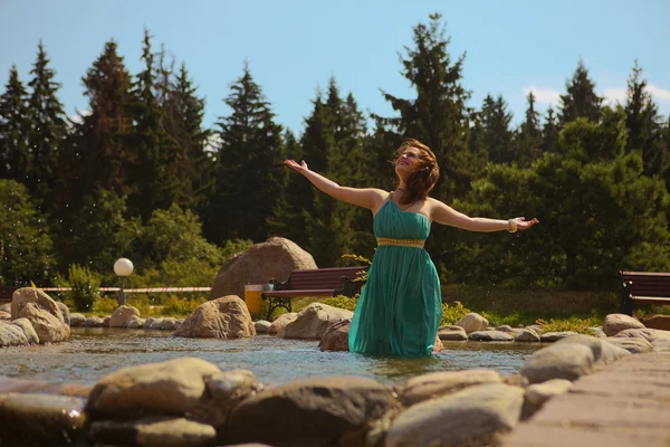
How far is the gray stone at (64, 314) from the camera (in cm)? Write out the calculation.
Endpoints: (58, 301), (69, 325)
True size ~ 42.3 cm
Size in the image = sqrt((69 - 58)**2 + (325 - 301)**2) = 26 px
Focal length ~ 830 px
Distance = focal length * true size / size in the image = 830 * 42.3 / 26 = 1350.3 cm
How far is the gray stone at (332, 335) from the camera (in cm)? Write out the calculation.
Endpoints: (318, 344), (348, 344)
True size ~ 26.1 cm
Size in the image = 348 - 318 = 30 px
Distance = focal length * true size / size in the image = 830 * 26.1 / 30 = 722.1 cm
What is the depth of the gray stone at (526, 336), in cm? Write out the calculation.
Endpoints: (515, 337), (540, 337)
True size ~ 30.3 cm
Size in the image = 540 - 515 = 25 px
Distance = focal length * true size / size in the image = 830 * 30.3 / 25 = 1006.0 cm
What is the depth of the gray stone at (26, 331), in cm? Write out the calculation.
Endpoints: (17, 318), (38, 343)
True size ~ 35.4 cm
Size in the image = sqrt((38 - 17)**2 + (343 - 318)**2) = 33 px
Distance = focal length * true size / size in the image = 830 * 35.4 / 33 = 890.4 cm
